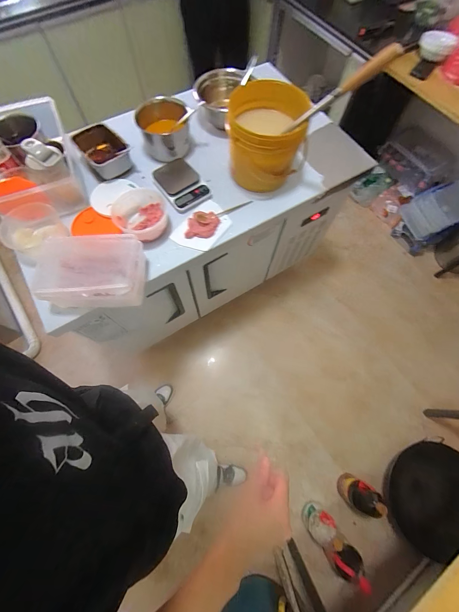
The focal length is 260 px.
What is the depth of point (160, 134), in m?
0.822
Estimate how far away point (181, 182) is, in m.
0.839
